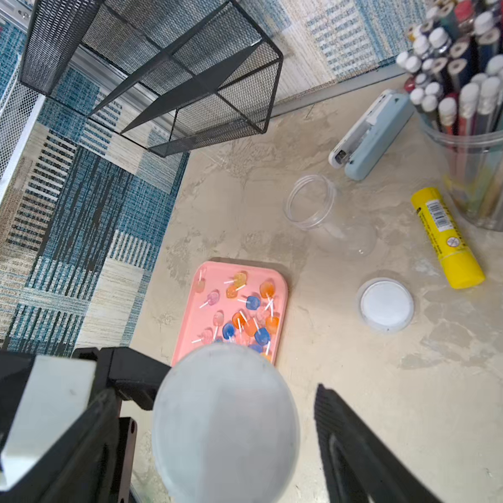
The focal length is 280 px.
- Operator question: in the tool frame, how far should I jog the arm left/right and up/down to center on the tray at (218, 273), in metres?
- 0.002m to the left, 0.186m down
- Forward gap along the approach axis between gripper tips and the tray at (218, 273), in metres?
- 0.390m
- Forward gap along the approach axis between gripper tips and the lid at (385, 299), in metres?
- 0.195m
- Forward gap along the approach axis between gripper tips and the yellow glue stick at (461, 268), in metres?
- 0.162m
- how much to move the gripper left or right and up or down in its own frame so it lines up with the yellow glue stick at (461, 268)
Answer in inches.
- 8.7in to the right, 1.6in down
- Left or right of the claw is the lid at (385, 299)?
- Right
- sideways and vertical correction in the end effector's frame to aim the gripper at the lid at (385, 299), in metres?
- 0.184m to the right, 0.098m down
